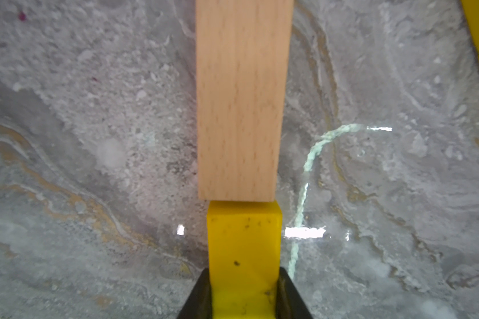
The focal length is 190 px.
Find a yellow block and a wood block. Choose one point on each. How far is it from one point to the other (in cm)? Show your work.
Yellow block: at (243, 225), depth ≈ 7.4 cm
Wood block: at (243, 29), depth ≈ 5.8 cm
Difference in the image plane ≈ 6.0 cm
Depth difference = 7.4 - 5.8 = 1.6 cm
Total distance = √(difference in the image plane² + depth difference²) = √(6.0² + 1.6²) = 6.2 cm
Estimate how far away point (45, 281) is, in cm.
9.5
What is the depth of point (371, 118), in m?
0.082
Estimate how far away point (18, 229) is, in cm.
8.7
